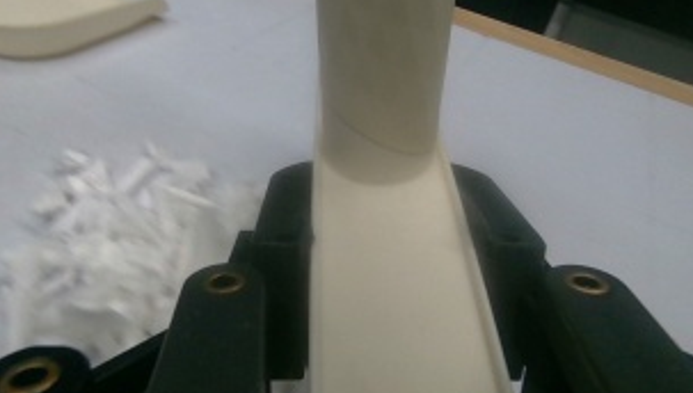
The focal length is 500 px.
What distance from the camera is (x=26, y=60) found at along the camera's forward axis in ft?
0.808

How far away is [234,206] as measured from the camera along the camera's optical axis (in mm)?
193

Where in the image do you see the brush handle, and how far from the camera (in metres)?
(389, 145), 0.095 metres

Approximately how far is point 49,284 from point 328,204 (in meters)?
0.113

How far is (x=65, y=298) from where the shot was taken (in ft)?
0.500

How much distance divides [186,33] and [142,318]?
0.203 m

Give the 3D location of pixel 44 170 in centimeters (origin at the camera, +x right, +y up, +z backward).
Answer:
(-11.9, 1.0, -19.2)

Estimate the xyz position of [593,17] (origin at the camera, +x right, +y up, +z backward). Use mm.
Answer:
(719, 524, -1448)

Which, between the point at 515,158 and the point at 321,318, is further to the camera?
the point at 515,158

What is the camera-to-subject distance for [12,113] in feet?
0.705

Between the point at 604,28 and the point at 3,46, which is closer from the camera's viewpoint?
the point at 3,46

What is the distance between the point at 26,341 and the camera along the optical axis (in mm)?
141

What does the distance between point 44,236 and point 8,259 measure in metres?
0.013

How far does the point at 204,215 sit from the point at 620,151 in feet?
0.750

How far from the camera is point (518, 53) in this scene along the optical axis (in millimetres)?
358

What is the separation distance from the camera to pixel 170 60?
0.887 feet

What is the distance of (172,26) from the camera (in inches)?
11.85
